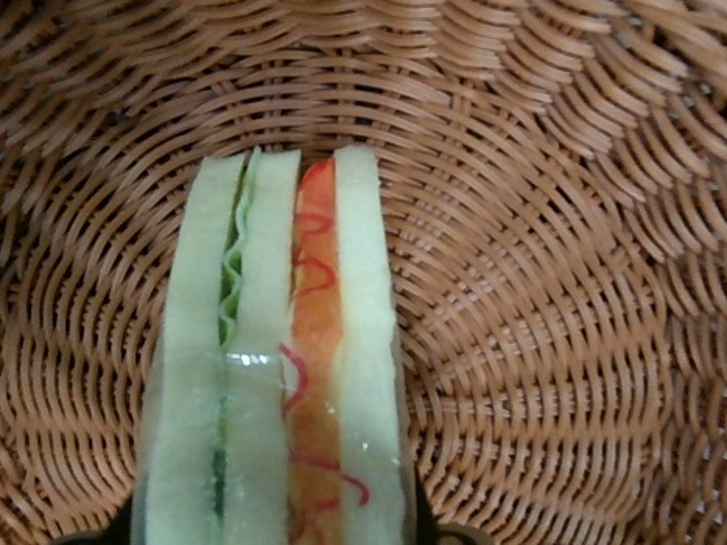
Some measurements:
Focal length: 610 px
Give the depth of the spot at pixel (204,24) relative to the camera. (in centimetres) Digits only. 15.8
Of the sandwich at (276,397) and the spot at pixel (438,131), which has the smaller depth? sandwich at (276,397)
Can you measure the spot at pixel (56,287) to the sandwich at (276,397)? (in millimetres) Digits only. 104
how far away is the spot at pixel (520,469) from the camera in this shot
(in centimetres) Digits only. 19.8
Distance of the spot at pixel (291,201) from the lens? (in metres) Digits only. 0.152
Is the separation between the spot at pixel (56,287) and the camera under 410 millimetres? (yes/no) yes
